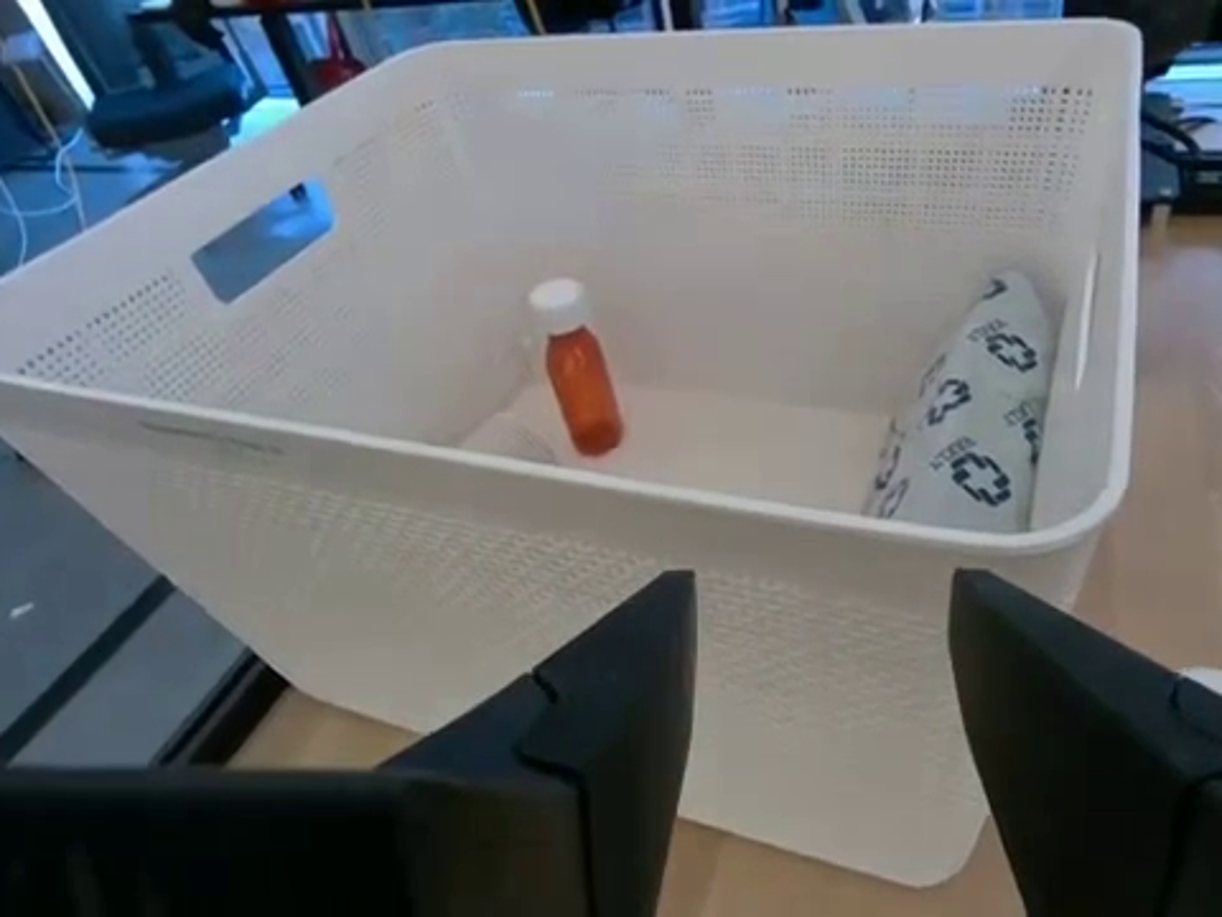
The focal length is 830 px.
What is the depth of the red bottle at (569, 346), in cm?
48.7
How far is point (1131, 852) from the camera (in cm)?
6.4
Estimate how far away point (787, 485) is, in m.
0.458
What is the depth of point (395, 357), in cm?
45.2
